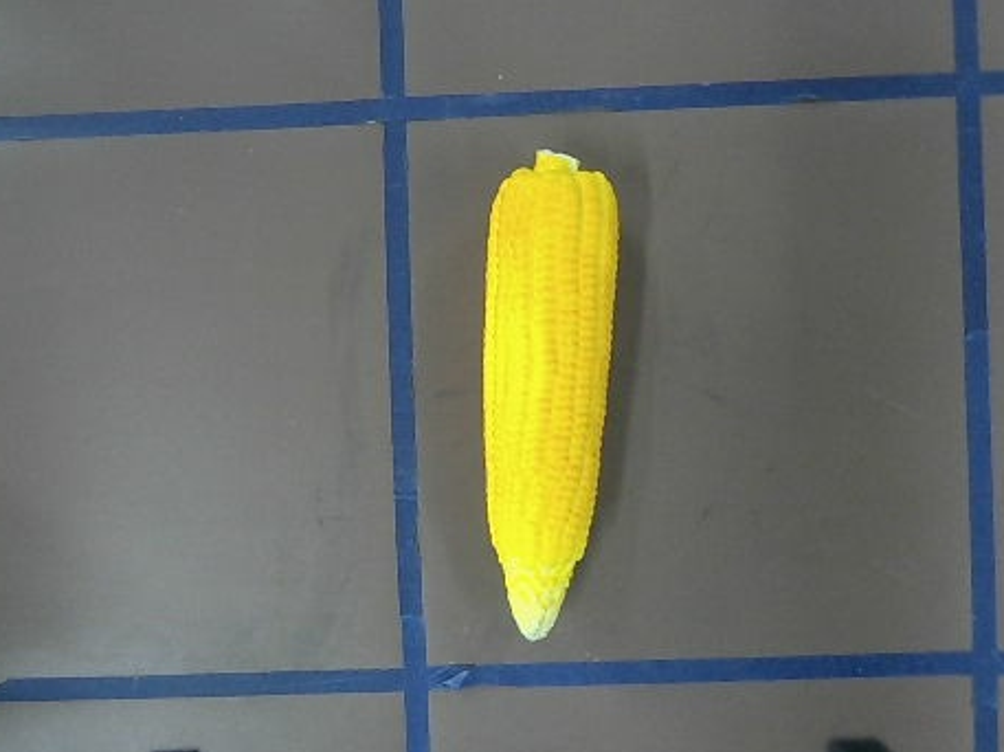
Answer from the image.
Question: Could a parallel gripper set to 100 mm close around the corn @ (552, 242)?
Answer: Yes

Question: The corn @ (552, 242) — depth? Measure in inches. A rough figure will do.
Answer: 15 in

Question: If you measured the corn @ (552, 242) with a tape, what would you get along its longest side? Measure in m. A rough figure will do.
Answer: 0.18 m

